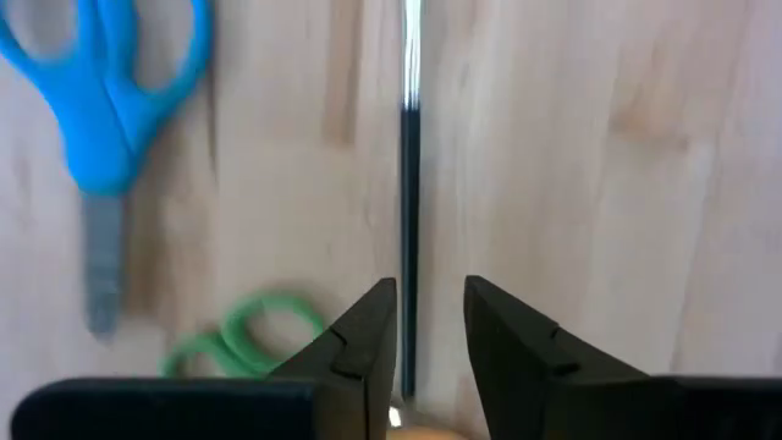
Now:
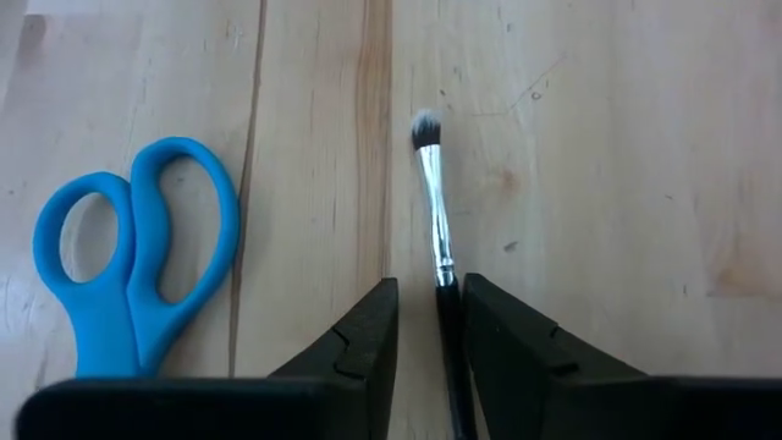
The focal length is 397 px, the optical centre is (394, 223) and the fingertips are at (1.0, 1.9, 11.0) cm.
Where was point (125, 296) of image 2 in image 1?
[102, 83]
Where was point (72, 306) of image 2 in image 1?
[43, 85]
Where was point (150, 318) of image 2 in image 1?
[132, 106]
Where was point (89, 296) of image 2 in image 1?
[60, 77]
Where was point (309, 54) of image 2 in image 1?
out of view
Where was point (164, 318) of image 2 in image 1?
[146, 108]
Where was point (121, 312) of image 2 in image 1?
[101, 98]
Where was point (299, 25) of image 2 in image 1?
out of view
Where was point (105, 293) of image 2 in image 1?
[79, 77]
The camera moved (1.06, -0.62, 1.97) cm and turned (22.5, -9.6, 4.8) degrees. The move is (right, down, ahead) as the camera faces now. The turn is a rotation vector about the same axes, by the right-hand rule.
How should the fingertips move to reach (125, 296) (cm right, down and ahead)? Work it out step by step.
Same point in image 1: (102, 83)
Lens distortion: small
Without the rotation = (102, 83) rotated by (-22.5, 9.6, -4.8) degrees = (201, 269)
Shift in x = 201 − 125 = 76 px
Pixels from centre = 201 − 394 = -193 px
Depth = (focal length × move right − pixels from centre × move ahead) ÷ shift = (397 × 1.06 − (-193) × 1.97) ÷ 76 = (420.82 − (-380.21)) ÷ 76 = 801.03 ÷ 76 = 10.5 cm
Right of the camera = (x − centre x) × depth ÷ focal length = (125 − 394) × 10.5 ÷ 397 = -7.1 cm
Down from the camera = (y − centre y) × depth ÷ focal length = (296 − 223) × 10.5 ÷ 397 = 1.9 cm
Offset = (right, down, depth) − fingertips = (-7.1, 1.9, 10.5) − (1.0, 1.9, 11.0) = (-8.1, 0.0, -0.5) cm
Between the fingers? no
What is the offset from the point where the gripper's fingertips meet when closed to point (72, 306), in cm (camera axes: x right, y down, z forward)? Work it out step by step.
Same point in image 1: (43, 85)
Lens distortion: small
Without the rotation = (43, 85) rotated by (-22.5, 9.6, -4.8) degrees = (155, 275)
Shift in x = 155 − 72 = 83 px
Pixels from centre = 155 − 394 = -239 px
Depth = (focal length × move right − pixels from centre × move ahead) ÷ shift = (397 × 1.06 − (-239) × 1.97) ÷ 83 = (420.82 − (-470.83)) ÷ 83 = 891.65 ÷ 83 = 10.7 cm
Right of the camera = (x − centre x) × depth ÷ focal length = (72 − 394) × 10.7 ÷ 397 = -8.7 cm
Down from the camera = (y − centre y) × depth ÷ focal length = (306 − 223) × 10.7 ÷ 397 = 2.2 cm
Offset = (right, down, depth) − fingertips = (-8.7, 2.2, 10.7) − (1.0, 1.9, 11.0) = (-9.7, 0.3, -0.3) cm
Between the fingers? no
